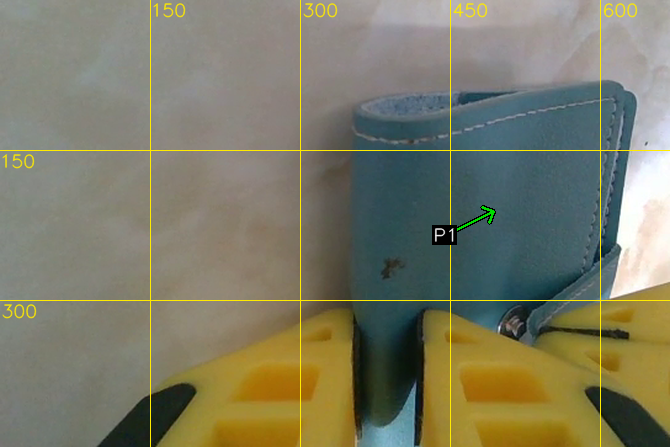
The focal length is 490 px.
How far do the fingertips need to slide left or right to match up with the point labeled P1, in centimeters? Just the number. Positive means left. -1.9
